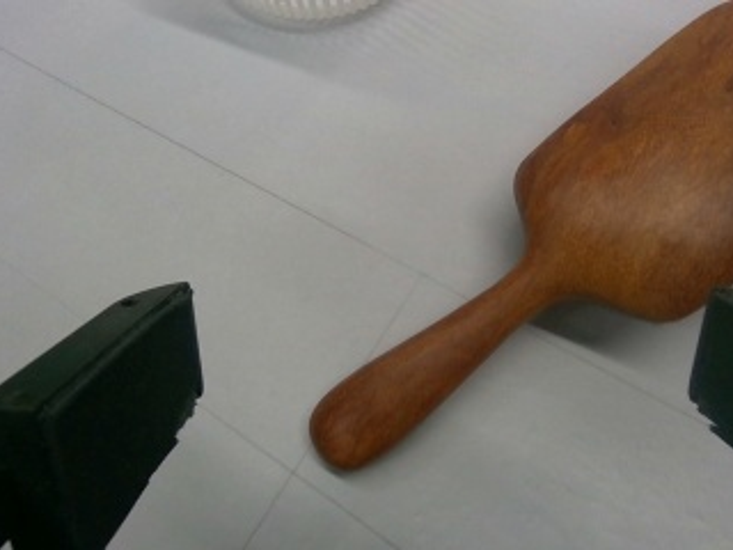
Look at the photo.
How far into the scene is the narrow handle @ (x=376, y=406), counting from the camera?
173 mm.
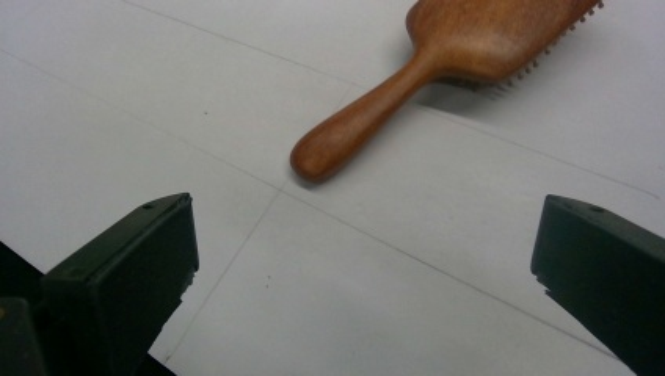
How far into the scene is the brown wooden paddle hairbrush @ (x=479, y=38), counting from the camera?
196 mm.
